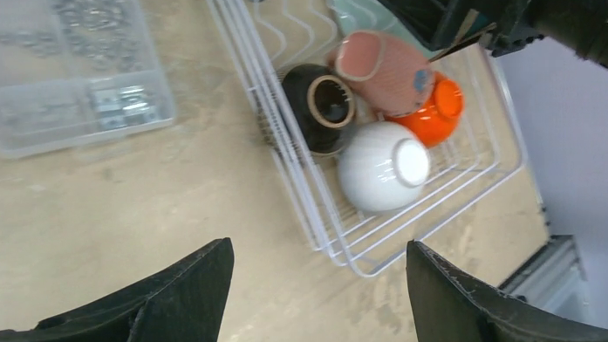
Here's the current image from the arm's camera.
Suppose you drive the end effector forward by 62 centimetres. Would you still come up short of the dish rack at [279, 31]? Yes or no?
No

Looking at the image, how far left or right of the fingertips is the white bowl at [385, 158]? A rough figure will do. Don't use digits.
Six centimetres right

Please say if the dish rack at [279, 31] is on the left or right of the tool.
Left

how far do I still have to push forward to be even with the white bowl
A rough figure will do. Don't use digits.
Twenty-two centimetres

